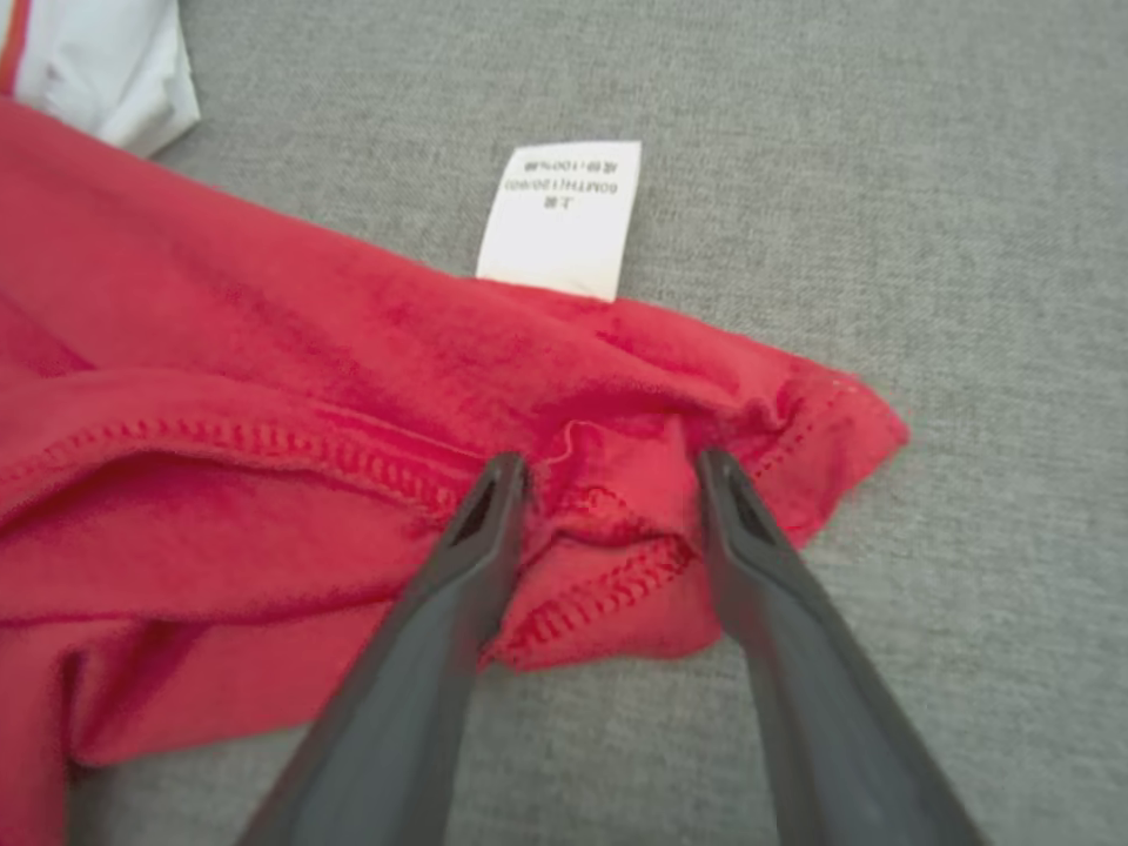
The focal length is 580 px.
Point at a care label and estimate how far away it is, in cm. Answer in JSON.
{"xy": [561, 216], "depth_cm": 10.9}
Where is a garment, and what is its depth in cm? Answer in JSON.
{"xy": [190, 389], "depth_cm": 9.9}
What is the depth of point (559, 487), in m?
0.10
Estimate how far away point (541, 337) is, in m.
0.10
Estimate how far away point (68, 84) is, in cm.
12.9
